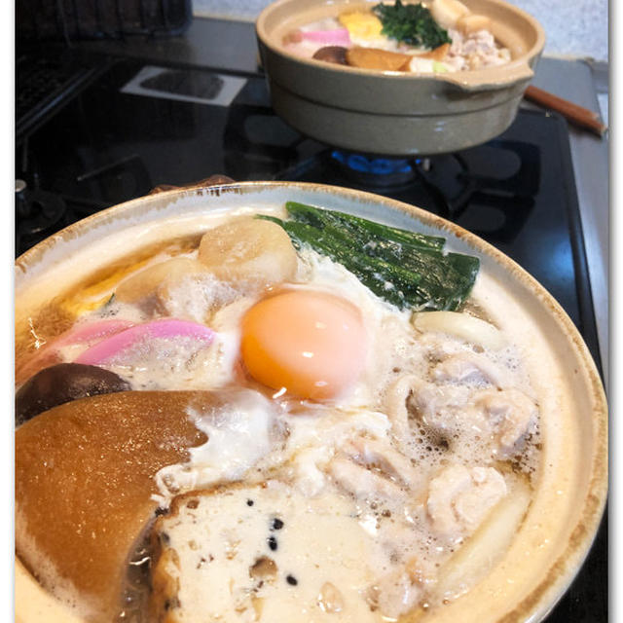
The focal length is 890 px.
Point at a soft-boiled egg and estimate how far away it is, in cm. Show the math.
Location: (305, 343)
Edges: (242, 333), (365, 352)
Apparent size = √((365 − 242)² + (352 − 333)²) = 124 px
Physical size ≈ 4.0 cm
Depth = focal length × physical size / apparent size = 890 × 4.0 / 124 = 28.7 cm
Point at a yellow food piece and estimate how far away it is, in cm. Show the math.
Location: (248, 252)
Edges: (200, 245), (296, 259)
Apparent size = √((296 − 200)² + (259 − 245)²) = 97 px
Physical size ≈ 3.4 cm
Depth = focal length × physical size / apparent size = 890 × 3.4 / 97 = 31.2 cm
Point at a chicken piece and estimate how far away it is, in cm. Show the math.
Location: (462, 498)
Edges: (432, 525), (497, 471)
Apparent size = √((497 − 432)² + (525 − 471)²) = 85 px
Physical size ≈ 2.3 cm
Depth = focal length × physical size / apparent size = 890 × 2.3 / 85 = 24.1 cm
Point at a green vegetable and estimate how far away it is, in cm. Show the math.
Location: (384, 258)
Edges: (260, 217), (468, 291)
Apparent size = √((468 − 260)² + (291 − 217)²) = 221 px
Physical size ≈ 8.0 cm
Depth = focal length × physical size / apparent size = 890 × 8.0 / 221 = 32.2 cm
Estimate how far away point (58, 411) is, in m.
0.253
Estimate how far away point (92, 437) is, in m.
0.247
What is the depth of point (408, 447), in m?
0.264
